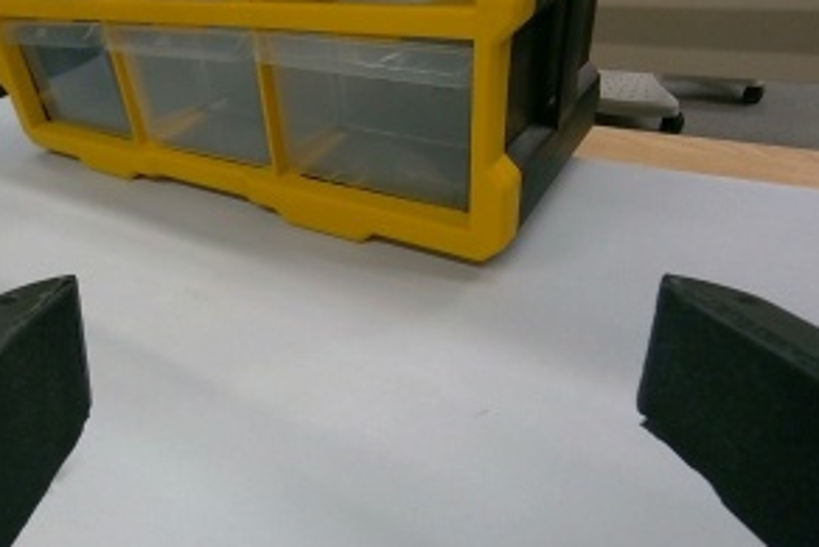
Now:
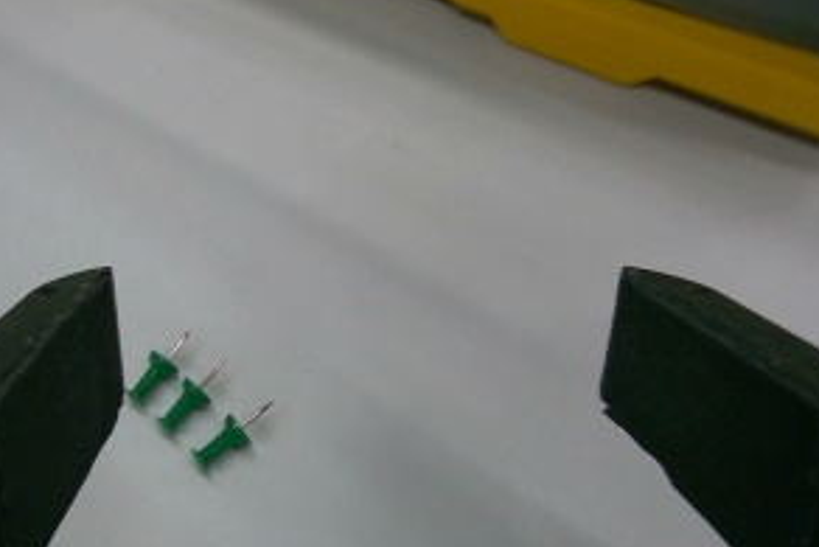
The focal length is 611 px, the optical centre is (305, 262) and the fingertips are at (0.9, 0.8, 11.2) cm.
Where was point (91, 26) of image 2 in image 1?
[12, 242]
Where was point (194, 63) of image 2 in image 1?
[76, 258]
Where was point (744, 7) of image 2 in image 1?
[407, 185]
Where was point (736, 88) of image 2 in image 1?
[413, 234]
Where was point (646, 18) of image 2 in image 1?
[360, 199]
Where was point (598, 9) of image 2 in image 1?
[333, 197]
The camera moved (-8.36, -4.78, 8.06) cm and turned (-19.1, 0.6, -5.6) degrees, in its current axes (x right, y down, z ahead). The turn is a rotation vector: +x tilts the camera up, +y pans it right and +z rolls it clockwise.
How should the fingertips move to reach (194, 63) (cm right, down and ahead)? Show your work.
Same point in image 1: (76, 258)
Lens distortion: small
Without the rotation = (76, 258) rotated by (19.1, -0.6, 5.6) degrees = (65, 21)
Shift in x = 65 - 194 = -129 px
Pixels from centre = 65 - 305 = -240 px
Depth = (focal length * move right - pixels from centre * move ahead) / shift = (611 * (-8.36) - (-240) * 8.06) / (-129) = (-5107.96 - (-1934.4)) / (-129) = -3173.56 / (-129) = 24.6 cm
Right of the camera = (x - centre x) * depth / focal length = (194 - 305) * 24.6 / 611 = -4.5 cm
Down from the camera = (y - centre y) * depth / focal length = (63 - 262) * 24.6 / 611 = -8.0 cm
From the fingertips = (right, down, depth) - fingertips = (-4.5, -8.0, 24.6) - (0.9, 0.8, 11.2) = (-5.4, -8.8, 13.4) cm
Between the fingers? no
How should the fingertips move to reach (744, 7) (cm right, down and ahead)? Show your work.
Same point in image 1: (407, 185)
Lens distortion: small
Without the rotation = (407, 185) rotated by (19.1, -0.6, 5.6) degrees = (429, -27)
Shift in x = 429 - 744 = -315 px
Pixels from centre = 429 - 305 = 124 px
Depth = (focal length * move right - pixels from centre * move ahead) / shift = (611 * (-8.36) - 124 * 8.06) / (-315) = (-5107.96 - 999.44) / (-315) = -6107.4 / (-315) = 19.4 cm
Right of the camera: about 14.1 cm
Down from the camera: about -8.2 cm
From the fingertips = (right, down, depth) - fingertips = (14.1, -8.2, 19.4) - (0.9, 0.8, 11.2) = (13.2, -9.0, 8.2) cm
Between the fingers? no
